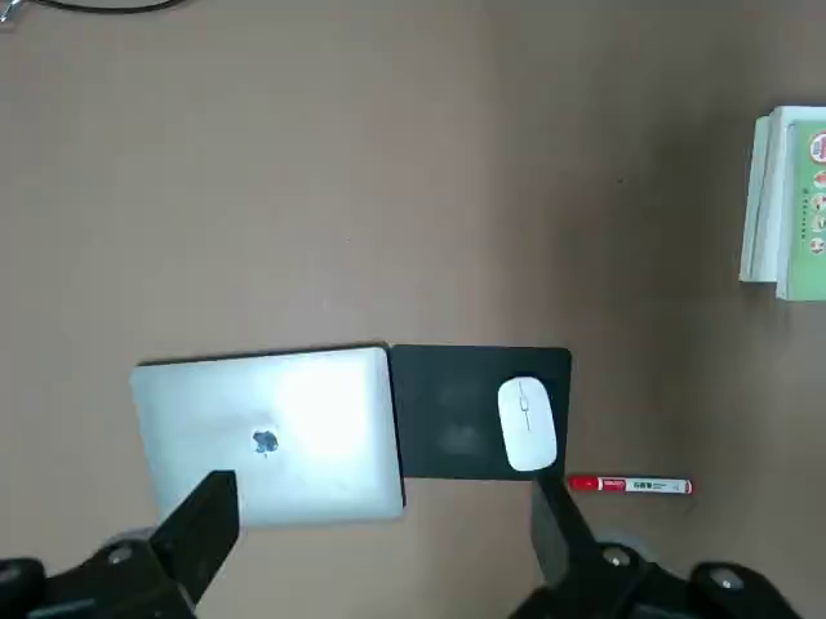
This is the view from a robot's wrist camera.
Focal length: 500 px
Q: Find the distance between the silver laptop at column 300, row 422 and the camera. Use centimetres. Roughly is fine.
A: 59 centimetres
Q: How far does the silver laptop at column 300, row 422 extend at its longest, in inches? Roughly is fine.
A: 12 inches
